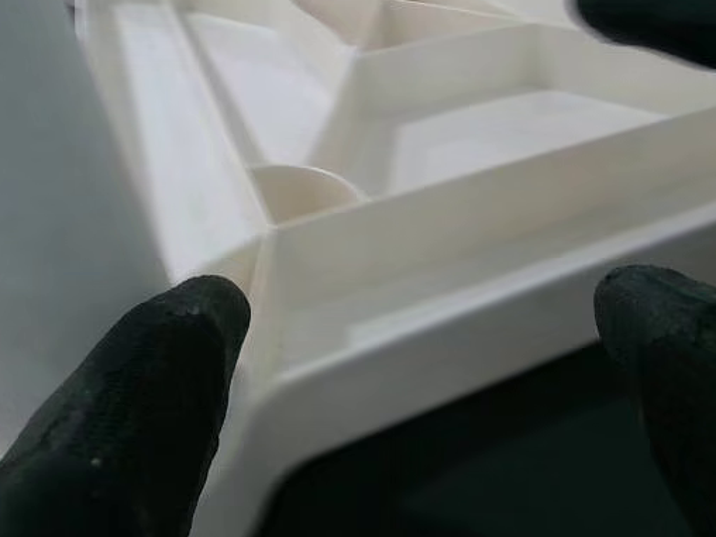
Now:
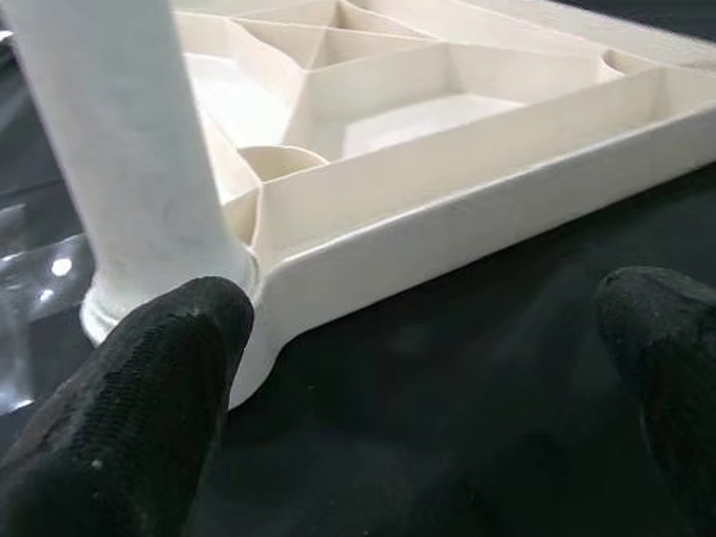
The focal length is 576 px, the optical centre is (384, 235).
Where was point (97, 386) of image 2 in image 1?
on the gripper
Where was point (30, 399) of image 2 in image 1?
out of view
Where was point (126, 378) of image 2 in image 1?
on the gripper
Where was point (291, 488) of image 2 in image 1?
out of view
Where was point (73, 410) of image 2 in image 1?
on the gripper
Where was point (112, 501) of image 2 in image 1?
on the gripper
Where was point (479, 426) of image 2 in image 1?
out of view
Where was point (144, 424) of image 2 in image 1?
on the gripper
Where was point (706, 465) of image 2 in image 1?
on the gripper
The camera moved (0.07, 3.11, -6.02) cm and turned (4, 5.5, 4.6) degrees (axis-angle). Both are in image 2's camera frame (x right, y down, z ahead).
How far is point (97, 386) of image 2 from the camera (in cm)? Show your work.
In image 1: it moves with the camera, so can't triangulate
Depth by eye ≈ 6.6 cm
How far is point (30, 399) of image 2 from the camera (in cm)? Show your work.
In image 1: out of view, so can't triangulate
Depth by eye ≈ 18.7 cm
